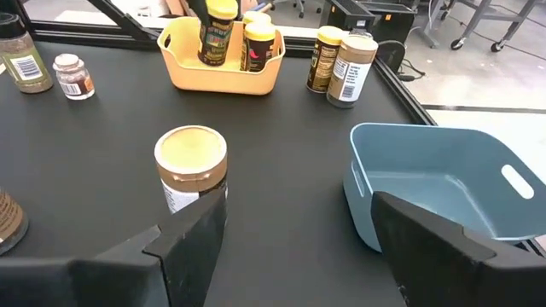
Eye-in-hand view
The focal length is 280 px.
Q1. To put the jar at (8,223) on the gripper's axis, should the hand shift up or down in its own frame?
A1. down

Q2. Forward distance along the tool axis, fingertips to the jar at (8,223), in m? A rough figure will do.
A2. 0.12 m

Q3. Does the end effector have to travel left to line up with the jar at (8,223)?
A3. yes

